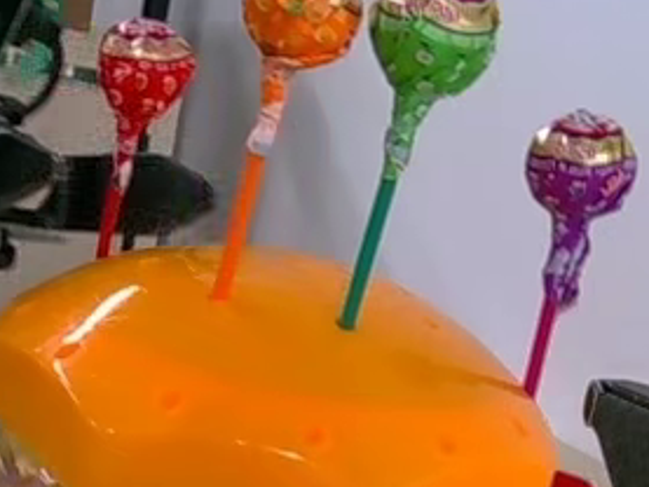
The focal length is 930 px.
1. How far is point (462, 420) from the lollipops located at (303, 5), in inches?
3.4 in
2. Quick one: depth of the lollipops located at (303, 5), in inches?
7.3 in
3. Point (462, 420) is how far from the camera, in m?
0.177 m
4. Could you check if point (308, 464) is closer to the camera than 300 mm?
yes
